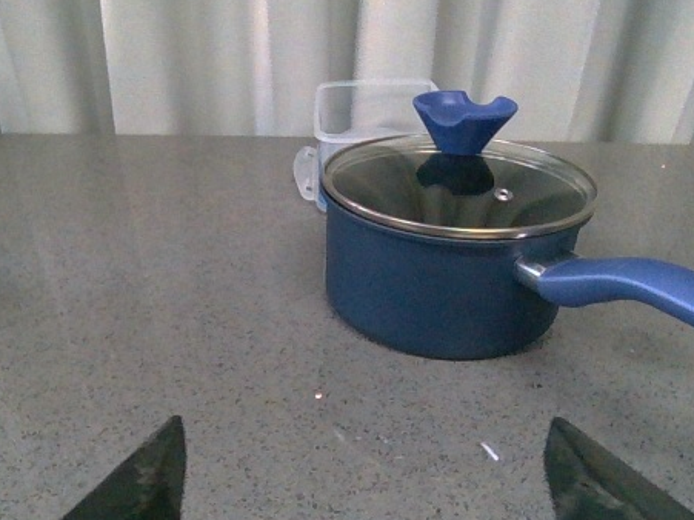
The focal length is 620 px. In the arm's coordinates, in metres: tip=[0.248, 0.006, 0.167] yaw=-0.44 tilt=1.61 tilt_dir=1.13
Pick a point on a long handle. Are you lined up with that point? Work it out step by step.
Long handle: at (674, 300)
Spot straight below the gripper: below the picture
Gap right in the picture ≈ 0.149 m
Gap up in the picture ≈ 0.152 m
Picture right, in the arm's axes = (cos(yaw), sin(yaw)) = (cos(-0.44), sin(-0.44)) = (0.905, -0.426)
Picture up, in the arm's axes = (-sin(yaw), cos(yaw)) = (0.426, 0.905)
Move = gap right × picture right + gap up × picture up = 0.149 × (0.905, -0.426) + 0.152 × (0.426, 0.905) = (0.200, 0.074) m
New position = tip + move = (0.248, 0.006) + (0.200, 0.074) = (0.448, 0.080) m
Length of the move = √(0.200² + 0.074²) = 0.213 m
Lined up (within 0.02 m)? 0.213 ≥ 0.02, so no
